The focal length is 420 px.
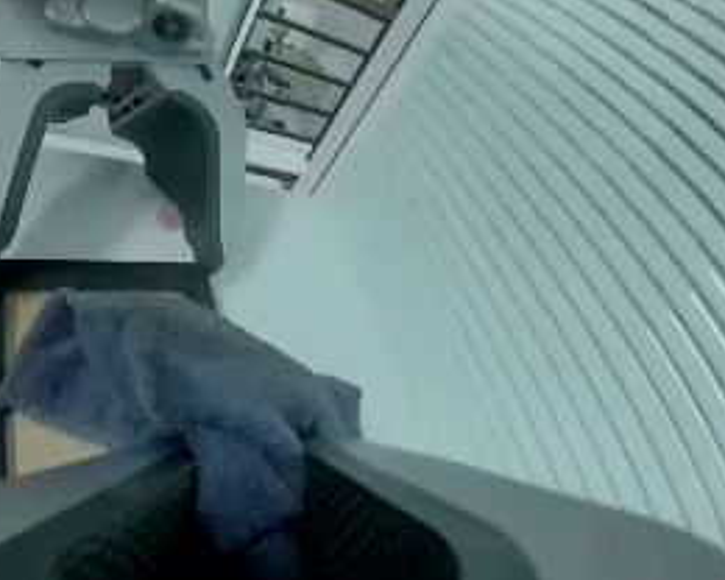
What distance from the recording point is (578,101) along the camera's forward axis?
1.190ft

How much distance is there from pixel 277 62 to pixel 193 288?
1.83 m

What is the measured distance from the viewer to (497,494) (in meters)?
0.08

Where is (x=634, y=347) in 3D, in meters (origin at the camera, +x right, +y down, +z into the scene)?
(0.221, 0.050, 0.327)

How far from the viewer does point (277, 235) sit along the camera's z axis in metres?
0.27

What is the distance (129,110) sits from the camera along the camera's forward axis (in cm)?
20.0

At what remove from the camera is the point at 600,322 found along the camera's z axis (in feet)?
1.15

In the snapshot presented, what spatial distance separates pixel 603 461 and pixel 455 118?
0.38m

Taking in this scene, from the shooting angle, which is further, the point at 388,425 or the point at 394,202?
the point at 394,202

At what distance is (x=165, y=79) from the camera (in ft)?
0.52

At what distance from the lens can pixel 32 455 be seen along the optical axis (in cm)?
11.8

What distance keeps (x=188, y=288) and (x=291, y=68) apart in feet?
6.07

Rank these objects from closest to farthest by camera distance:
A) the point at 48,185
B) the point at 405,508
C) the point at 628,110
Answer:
the point at 405,508 → the point at 48,185 → the point at 628,110

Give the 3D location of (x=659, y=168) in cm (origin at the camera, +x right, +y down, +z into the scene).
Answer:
(24.7, -9.0, 31.3)

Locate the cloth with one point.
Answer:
(171, 366)

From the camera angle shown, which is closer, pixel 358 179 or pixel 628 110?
pixel 628 110

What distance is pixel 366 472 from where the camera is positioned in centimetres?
9.3

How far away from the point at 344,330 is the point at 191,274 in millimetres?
96
